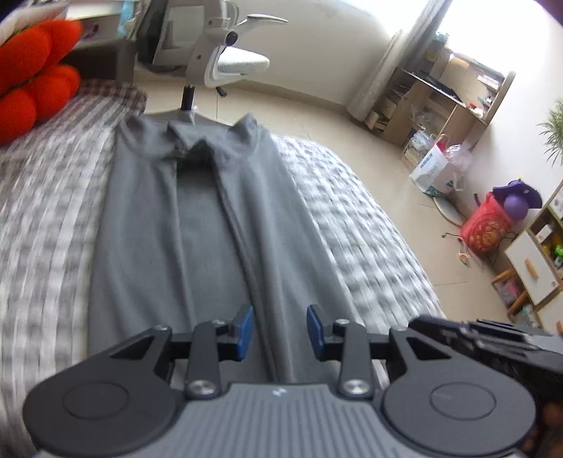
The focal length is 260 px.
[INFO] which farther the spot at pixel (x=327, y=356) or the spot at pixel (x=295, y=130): The spot at pixel (x=295, y=130).
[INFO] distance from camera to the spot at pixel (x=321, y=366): 0.7 ft.
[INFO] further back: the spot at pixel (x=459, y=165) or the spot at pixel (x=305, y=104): The spot at pixel (x=305, y=104).
